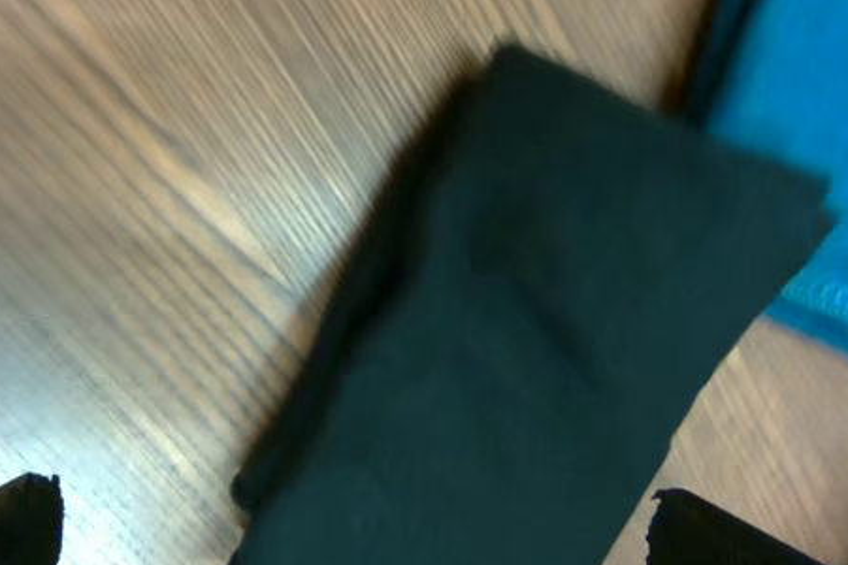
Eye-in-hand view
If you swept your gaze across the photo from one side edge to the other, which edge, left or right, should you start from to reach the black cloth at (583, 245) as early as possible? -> right
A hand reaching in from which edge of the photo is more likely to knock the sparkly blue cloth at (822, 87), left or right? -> right
